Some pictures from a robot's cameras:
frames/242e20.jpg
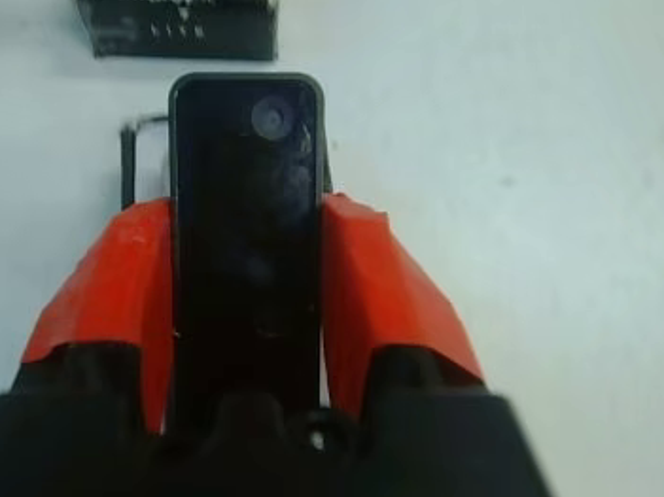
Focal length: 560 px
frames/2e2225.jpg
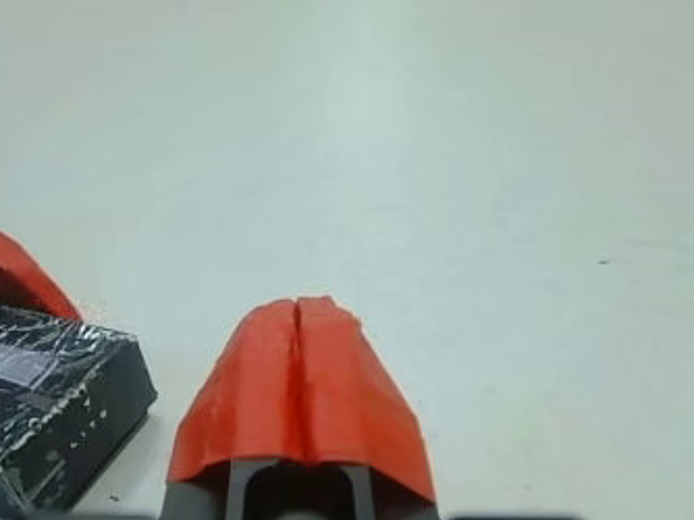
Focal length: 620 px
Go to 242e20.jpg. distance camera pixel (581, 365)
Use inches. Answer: 5.7
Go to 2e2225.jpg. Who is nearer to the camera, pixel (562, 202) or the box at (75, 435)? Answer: box at (75, 435)
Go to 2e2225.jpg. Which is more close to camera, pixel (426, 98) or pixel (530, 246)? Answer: pixel (530, 246)
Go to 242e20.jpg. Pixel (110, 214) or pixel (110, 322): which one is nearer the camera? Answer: pixel (110, 322)
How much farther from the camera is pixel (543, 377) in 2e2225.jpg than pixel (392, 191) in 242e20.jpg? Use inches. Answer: 1.4
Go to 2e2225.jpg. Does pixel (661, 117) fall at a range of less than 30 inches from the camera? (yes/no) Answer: Yes
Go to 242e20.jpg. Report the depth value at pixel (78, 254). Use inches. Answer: 5.4
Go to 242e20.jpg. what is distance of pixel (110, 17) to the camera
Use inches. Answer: 5.7
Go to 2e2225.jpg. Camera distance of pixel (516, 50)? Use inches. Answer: 18.1
